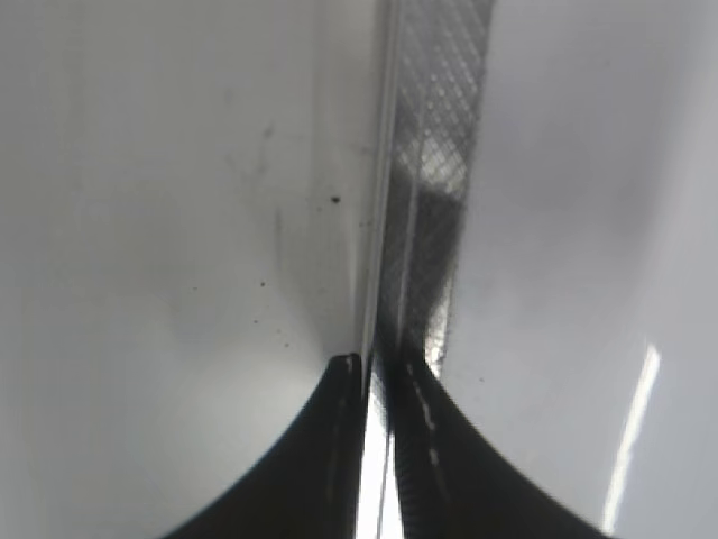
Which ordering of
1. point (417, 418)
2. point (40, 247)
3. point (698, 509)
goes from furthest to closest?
point (698, 509)
point (40, 247)
point (417, 418)

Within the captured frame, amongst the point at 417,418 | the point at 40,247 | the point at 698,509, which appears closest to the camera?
the point at 417,418

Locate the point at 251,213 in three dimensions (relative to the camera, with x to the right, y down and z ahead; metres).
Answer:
(-0.023, -0.008, 0.117)

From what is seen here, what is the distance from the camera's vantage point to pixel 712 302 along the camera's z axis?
12.6cm

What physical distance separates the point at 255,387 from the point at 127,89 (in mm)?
71

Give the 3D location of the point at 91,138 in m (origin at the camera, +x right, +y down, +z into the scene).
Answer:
(-0.052, -0.022, 0.108)

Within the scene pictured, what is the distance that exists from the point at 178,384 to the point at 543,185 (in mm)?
93

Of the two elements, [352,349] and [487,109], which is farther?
[352,349]

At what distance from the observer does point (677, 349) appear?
5.15 inches

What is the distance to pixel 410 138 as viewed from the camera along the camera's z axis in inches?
4.30

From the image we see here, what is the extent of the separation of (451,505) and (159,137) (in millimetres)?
85

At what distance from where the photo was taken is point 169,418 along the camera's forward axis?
131 millimetres

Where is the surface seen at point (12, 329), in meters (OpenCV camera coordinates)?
(-0.075, 0.017, 0.120)

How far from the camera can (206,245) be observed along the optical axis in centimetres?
11.6

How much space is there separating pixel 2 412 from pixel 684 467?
16.7cm

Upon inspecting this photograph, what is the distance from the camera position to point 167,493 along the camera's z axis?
13.7 cm

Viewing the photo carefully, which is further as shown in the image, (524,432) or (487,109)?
(524,432)

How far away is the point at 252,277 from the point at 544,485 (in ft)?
0.30

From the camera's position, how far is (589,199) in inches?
4.56

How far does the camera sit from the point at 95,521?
0.14 m

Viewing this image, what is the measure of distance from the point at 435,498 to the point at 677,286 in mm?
86

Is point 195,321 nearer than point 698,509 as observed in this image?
Yes

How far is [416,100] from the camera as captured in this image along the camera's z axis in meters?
0.11
